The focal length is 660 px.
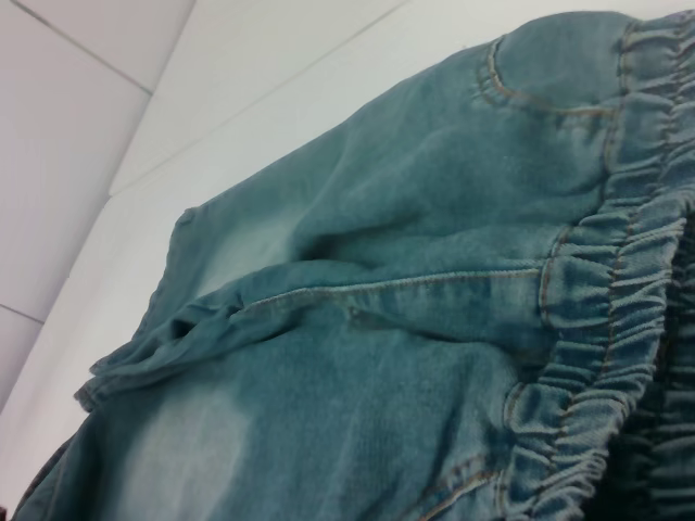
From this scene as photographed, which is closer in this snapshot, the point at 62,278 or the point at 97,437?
the point at 97,437

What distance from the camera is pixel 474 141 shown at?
11.99 inches

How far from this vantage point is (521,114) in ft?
0.952

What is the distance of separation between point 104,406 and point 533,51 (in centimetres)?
44.0

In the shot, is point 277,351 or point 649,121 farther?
point 277,351

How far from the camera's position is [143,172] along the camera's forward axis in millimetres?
865

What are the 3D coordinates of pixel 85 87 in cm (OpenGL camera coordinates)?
(-38.9, 25.4, -96.3)

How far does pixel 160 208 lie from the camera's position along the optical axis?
2.401ft

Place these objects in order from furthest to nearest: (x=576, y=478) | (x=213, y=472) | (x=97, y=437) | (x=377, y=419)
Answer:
(x=97, y=437) → (x=213, y=472) → (x=377, y=419) → (x=576, y=478)

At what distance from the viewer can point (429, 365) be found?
0.880 feet

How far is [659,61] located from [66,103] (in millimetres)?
883

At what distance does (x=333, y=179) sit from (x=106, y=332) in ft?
1.277

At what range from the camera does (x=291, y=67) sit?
2.040 feet

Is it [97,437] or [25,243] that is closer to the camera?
[97,437]

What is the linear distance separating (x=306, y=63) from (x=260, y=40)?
0.171 meters

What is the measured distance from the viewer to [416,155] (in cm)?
33.0

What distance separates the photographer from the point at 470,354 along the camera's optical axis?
0.255 metres

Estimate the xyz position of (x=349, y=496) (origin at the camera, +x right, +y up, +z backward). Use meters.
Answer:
(-0.002, -0.098, -0.277)

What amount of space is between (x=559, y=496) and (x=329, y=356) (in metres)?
0.163

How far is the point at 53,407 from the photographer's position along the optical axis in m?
0.683

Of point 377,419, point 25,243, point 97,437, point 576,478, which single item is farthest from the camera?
point 25,243

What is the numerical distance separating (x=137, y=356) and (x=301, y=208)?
17.0cm

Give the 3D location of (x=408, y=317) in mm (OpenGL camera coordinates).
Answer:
(25, -25, -293)
